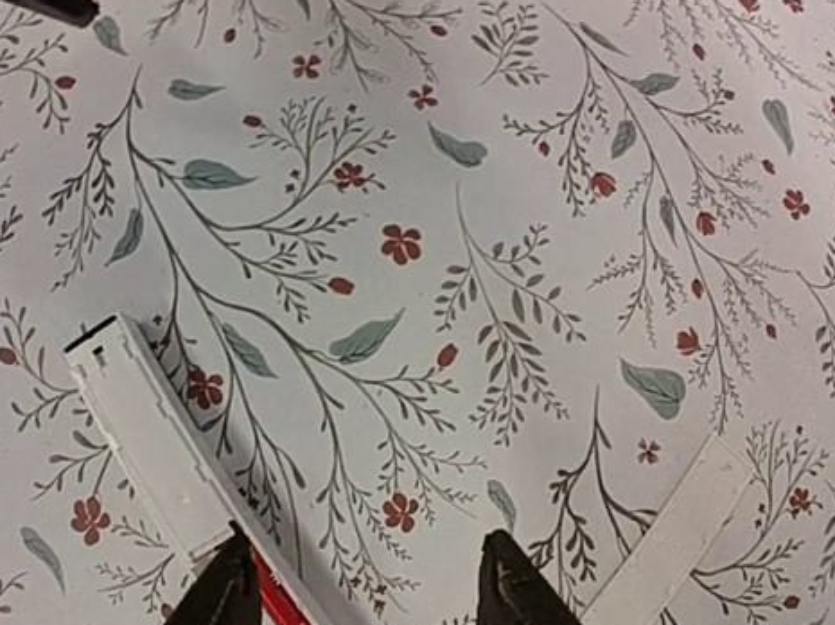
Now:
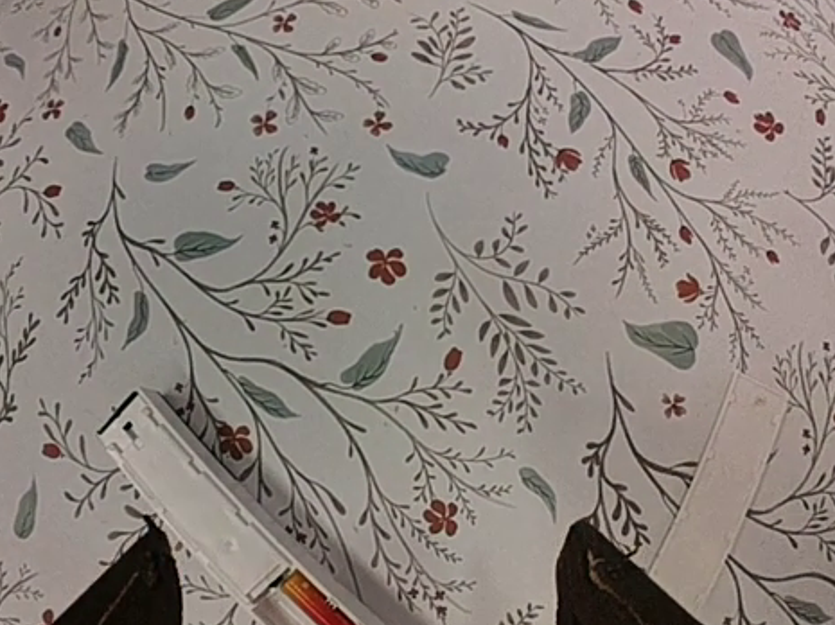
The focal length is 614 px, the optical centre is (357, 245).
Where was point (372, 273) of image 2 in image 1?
[385, 249]
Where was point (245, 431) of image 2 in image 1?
[217, 381]
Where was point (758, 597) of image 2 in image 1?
out of view
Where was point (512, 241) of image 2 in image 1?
[531, 251]
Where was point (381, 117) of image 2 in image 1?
[428, 92]
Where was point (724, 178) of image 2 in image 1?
[745, 243]
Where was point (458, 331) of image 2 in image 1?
[459, 328]
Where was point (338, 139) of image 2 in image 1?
[379, 102]
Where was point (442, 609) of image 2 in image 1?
[380, 604]
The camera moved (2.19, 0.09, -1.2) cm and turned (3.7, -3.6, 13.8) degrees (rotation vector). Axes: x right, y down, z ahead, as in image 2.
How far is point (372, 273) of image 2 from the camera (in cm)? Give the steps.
In image 1: (385, 249)
Lens distortion: small
Without the rotation = (385, 249) rotated by (-3.7, 3.6, -13.8) degrees = (428, 277)
Shift in x = 428 - 372 = 56 px
Pixels from centre = 428 - 357 = 71 px
Depth = (focal length · move right - pixels from centre · move ahead) / shift = (614 · 2.19 - 71 · (-1.2)) / 56 = (1344.66 - (-85.2)) / 56 = 1429.86 / 56 = 25.5 cm
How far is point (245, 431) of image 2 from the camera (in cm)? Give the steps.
In image 1: (217, 381)
Lens distortion: too large to triangulate
Estimated depth ≈ 23.8 cm
